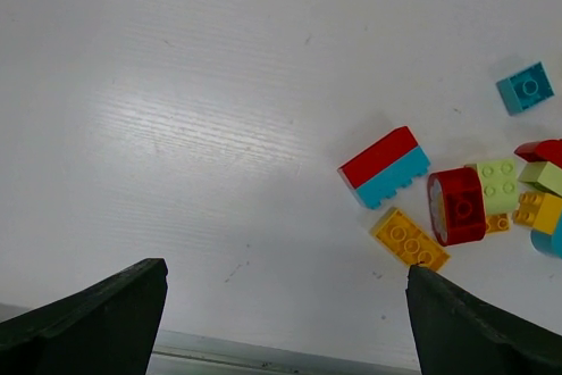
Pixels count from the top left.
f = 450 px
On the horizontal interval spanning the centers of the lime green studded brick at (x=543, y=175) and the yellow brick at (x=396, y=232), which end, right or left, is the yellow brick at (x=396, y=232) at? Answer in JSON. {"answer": "left"}
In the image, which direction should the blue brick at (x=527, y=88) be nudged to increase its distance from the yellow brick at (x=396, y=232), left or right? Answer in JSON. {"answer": "right"}
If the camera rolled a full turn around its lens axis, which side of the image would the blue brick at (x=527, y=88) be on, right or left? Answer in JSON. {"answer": "right"}
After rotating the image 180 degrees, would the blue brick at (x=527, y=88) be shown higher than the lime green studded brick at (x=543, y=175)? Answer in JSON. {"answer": "no"}
